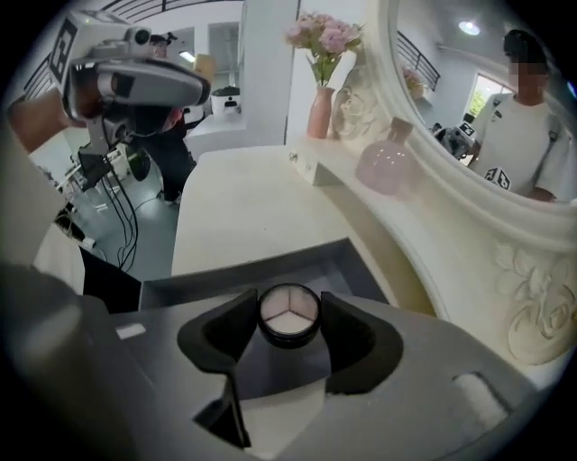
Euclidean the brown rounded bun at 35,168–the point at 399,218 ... Not in view.
small round black compact position in the image ... 288,316
